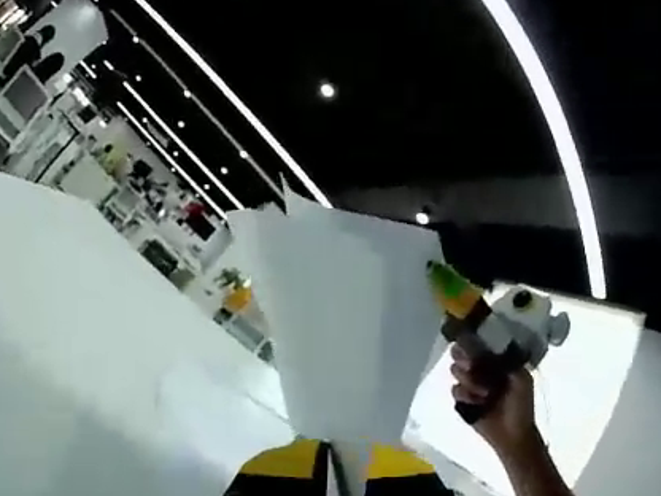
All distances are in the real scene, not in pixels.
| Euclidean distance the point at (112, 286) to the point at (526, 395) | 58.6 cm |
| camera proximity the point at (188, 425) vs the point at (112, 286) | the point at (188, 425) |
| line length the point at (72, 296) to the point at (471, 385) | 43.6 cm |
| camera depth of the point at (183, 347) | 51.2 cm |
